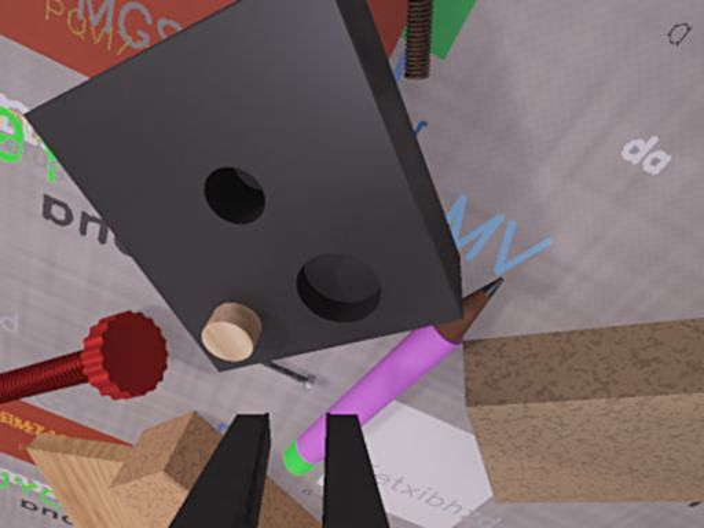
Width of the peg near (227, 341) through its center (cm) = 1.3
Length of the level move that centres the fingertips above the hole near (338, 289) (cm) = 3.7
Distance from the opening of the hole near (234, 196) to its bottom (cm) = 1.8
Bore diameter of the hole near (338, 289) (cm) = 2.1
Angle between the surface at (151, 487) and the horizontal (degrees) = 0
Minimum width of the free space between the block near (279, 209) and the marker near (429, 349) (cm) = 0.9
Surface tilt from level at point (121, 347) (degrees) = 90
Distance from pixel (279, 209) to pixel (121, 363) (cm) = 8.7
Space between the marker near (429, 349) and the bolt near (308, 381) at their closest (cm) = 1.0
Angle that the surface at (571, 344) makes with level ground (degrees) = 90
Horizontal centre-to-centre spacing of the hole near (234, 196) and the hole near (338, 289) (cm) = 3.2
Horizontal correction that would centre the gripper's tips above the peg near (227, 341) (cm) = 2.8
